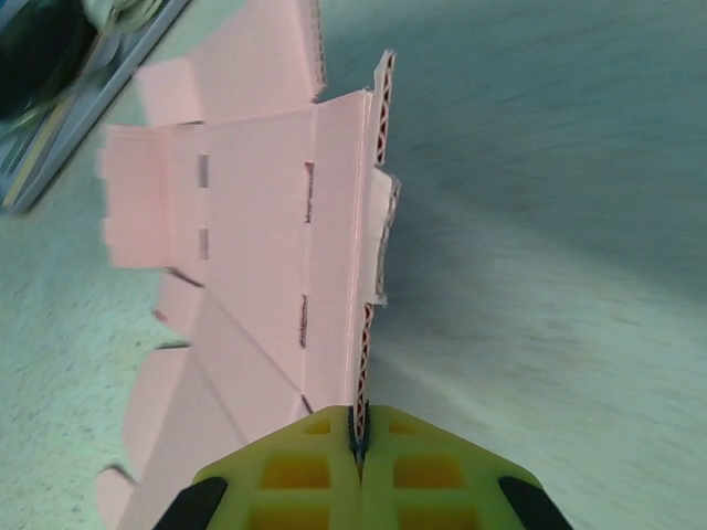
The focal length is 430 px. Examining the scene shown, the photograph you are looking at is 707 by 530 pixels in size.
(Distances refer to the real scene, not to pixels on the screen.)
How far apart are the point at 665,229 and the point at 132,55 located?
393 mm

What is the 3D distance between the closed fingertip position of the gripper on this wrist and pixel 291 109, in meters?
0.11

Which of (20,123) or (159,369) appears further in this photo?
(20,123)

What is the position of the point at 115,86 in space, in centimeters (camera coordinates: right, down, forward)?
(-20.1, -15.4, 36.0)

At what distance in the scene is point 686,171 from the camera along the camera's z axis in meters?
0.19

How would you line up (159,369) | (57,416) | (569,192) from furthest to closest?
(57,416) → (159,369) → (569,192)

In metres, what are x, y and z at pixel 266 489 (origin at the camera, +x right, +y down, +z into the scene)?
(-0.013, 0.031, 0.061)

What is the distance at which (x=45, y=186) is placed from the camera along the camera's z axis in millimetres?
386

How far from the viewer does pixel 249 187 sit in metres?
0.20

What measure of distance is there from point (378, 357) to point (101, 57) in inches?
13.89

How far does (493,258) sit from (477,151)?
60 mm

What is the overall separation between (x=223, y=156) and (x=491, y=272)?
0.15 m

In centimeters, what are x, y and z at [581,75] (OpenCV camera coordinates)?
(11.6, -10.0, 22.0)

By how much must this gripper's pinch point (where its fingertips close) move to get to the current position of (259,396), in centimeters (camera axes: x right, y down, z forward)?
(-4.3, 2.1, 9.5)

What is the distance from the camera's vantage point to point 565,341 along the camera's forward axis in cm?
20.2

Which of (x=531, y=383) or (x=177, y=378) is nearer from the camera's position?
(x=531, y=383)

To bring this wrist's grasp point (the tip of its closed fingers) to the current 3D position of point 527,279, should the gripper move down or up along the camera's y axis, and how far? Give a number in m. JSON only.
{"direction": "up", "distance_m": 0.029}

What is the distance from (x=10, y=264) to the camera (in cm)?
38.7

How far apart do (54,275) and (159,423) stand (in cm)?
17.5

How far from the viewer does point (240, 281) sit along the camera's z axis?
21.5 cm

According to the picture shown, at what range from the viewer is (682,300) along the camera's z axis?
18.7 centimetres

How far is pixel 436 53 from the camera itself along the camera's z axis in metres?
0.26

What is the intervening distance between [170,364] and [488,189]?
0.23 meters

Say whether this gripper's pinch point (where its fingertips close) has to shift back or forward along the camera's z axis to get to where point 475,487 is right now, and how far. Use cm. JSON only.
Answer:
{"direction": "back", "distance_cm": 3.3}

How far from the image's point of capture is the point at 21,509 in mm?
323

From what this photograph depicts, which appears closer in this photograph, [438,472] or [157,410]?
[438,472]

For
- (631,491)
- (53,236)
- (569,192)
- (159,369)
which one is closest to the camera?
(631,491)
